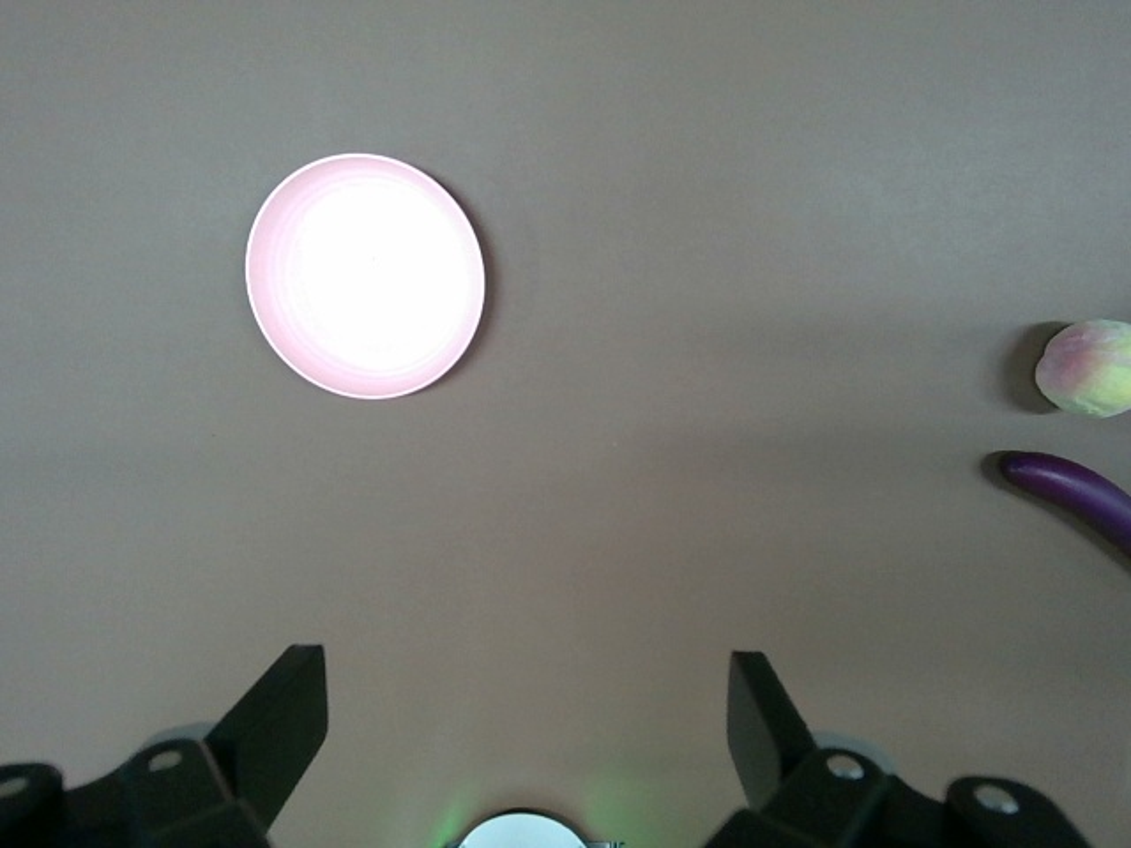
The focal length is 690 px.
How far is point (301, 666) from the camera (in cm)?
13.7
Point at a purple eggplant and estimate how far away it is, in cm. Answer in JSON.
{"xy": [1057, 481], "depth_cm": 58.8}
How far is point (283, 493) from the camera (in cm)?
63.9
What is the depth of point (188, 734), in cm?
70.6
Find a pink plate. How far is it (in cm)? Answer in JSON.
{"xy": [363, 251], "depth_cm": 57.8}
